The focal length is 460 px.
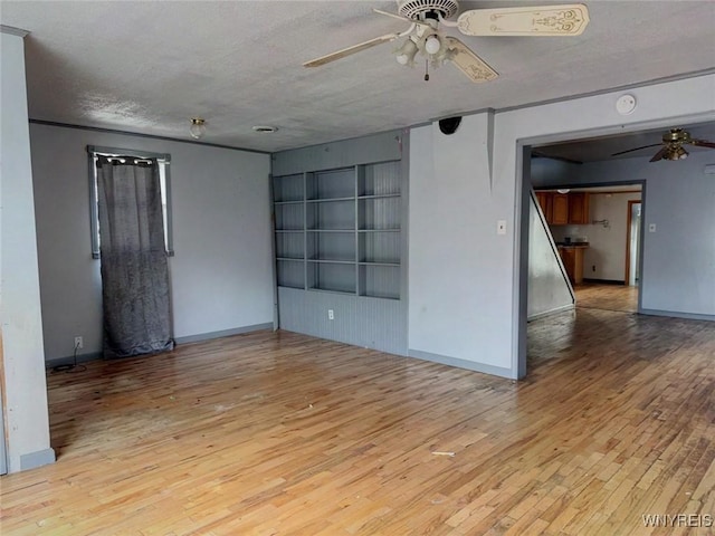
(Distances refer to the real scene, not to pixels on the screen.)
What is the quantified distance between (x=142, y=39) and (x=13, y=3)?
58cm

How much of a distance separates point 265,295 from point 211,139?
217 centimetres

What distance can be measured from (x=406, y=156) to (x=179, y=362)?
126 inches

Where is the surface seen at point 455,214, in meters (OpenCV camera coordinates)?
(0.95, -0.51, 4.48)

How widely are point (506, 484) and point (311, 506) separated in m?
1.02

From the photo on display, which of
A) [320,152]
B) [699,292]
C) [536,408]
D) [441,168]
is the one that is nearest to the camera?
[536,408]

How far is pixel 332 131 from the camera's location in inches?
197

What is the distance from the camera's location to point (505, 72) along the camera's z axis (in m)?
3.11

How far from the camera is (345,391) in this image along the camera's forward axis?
388cm

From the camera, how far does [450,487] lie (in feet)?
7.87

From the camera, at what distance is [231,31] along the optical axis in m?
2.45

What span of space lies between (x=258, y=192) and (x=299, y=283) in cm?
134

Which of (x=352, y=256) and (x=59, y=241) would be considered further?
(x=352, y=256)

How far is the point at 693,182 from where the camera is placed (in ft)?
22.5

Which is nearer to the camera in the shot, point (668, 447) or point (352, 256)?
point (668, 447)

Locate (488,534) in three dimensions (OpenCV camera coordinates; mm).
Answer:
(572, 1161, 2018)

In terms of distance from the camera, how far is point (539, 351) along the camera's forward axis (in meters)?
5.19

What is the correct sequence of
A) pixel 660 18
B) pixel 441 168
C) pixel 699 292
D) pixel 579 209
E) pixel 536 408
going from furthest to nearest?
pixel 579 209 → pixel 699 292 → pixel 441 168 → pixel 536 408 → pixel 660 18

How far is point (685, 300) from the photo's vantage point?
22.9ft

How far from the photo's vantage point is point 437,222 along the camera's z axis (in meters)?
4.64

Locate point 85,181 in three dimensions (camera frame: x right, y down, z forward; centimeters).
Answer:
(-281, -89, 478)

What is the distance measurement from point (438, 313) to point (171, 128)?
338cm
